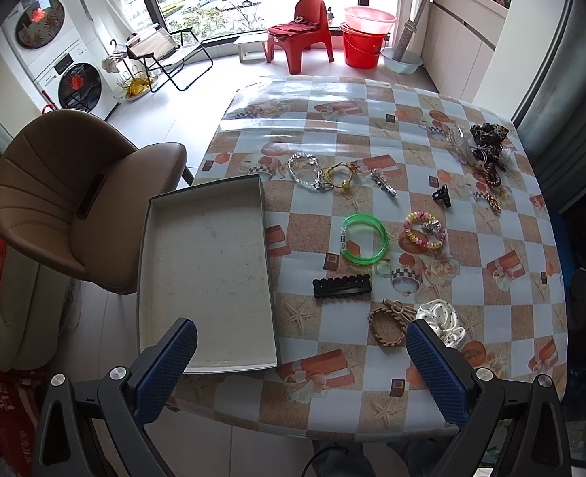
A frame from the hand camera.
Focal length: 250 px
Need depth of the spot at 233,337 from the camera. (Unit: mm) 326 mm
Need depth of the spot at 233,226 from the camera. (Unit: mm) 396 mm
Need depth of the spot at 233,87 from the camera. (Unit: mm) 1526 mm
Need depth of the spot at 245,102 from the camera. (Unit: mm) 534 mm
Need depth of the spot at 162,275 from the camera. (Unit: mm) 371 mm
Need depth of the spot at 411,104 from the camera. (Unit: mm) 486 mm
